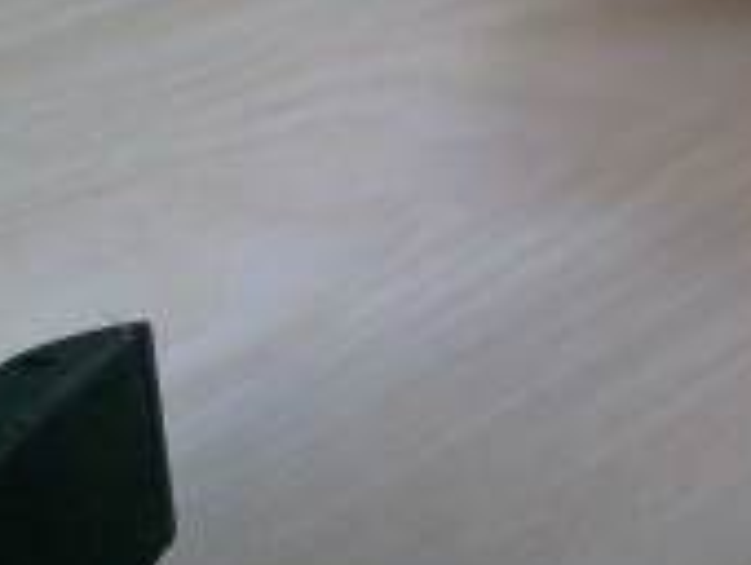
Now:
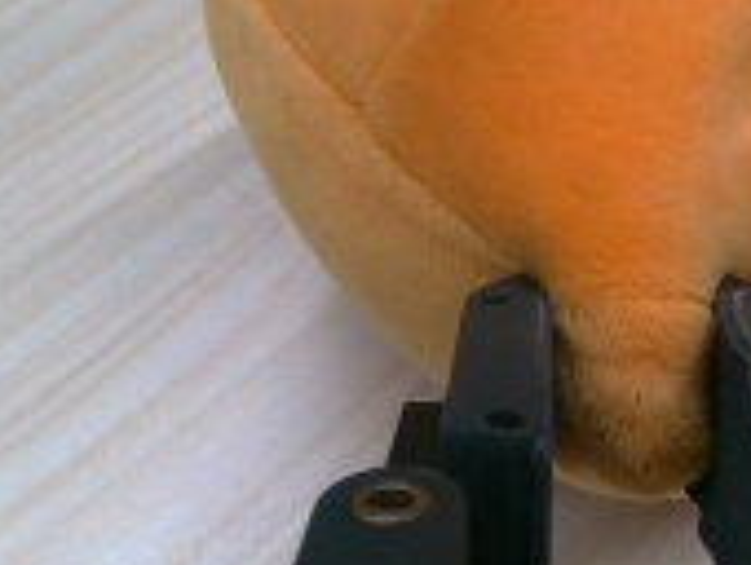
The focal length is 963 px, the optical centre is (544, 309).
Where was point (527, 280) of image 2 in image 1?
out of view
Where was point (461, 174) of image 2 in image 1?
out of view
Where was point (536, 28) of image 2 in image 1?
out of view
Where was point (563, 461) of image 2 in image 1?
out of view
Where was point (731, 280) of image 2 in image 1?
out of view
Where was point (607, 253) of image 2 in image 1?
out of view
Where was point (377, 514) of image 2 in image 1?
on the gripper
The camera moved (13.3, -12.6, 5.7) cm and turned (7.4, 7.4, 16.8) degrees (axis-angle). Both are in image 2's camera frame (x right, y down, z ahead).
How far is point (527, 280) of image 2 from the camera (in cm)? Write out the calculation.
Match in image 1: out of view, so can't triangulate
Depth ≈ 9.8 cm
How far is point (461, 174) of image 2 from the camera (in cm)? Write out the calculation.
Match in image 1: out of view, so can't triangulate
Depth ≈ 9.7 cm
